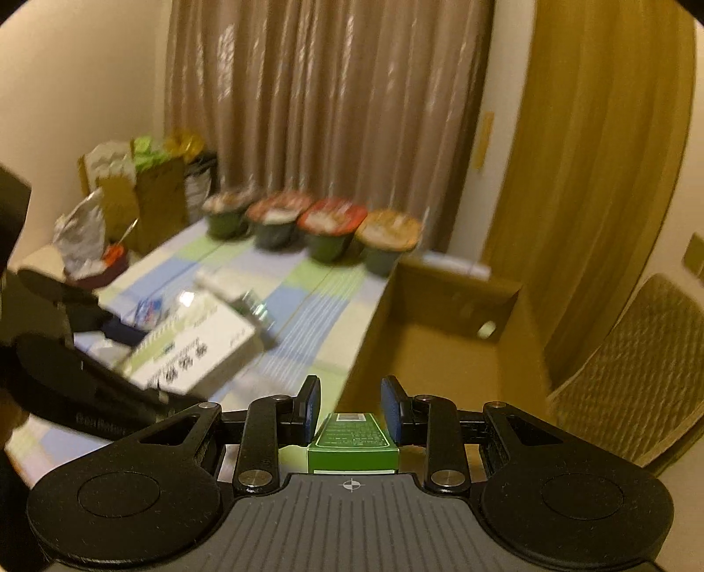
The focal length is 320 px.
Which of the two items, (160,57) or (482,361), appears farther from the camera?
(160,57)

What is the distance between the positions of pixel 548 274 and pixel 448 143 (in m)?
1.026

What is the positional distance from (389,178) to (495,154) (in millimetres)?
913

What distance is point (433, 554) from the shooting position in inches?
1.47

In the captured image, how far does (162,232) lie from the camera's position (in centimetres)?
144.0

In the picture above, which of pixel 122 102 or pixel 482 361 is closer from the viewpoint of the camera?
pixel 482 361

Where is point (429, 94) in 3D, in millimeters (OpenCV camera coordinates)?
(432, -1050, 1422)

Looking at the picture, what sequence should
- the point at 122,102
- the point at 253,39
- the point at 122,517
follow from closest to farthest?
the point at 122,517 → the point at 253,39 → the point at 122,102

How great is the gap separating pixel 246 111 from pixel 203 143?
32.9cm

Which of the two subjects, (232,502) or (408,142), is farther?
(408,142)

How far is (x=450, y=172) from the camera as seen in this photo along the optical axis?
1614 mm

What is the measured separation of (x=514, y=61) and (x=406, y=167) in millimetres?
1019

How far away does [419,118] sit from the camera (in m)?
1.526

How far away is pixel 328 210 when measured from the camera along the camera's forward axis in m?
0.780

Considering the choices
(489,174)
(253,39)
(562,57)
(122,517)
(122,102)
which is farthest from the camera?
(122,102)

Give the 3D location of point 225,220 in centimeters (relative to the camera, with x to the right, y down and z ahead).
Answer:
(-29.2, -19.0, 75.3)

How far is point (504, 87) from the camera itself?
0.809 m

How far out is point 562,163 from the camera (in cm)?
65.1

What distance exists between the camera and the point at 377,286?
695 mm

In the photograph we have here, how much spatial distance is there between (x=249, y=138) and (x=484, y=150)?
4.422ft

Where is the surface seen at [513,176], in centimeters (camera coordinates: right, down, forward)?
(41.9, -30.5, 70.8)

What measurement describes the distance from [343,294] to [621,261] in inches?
33.60

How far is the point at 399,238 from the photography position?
0.700 meters
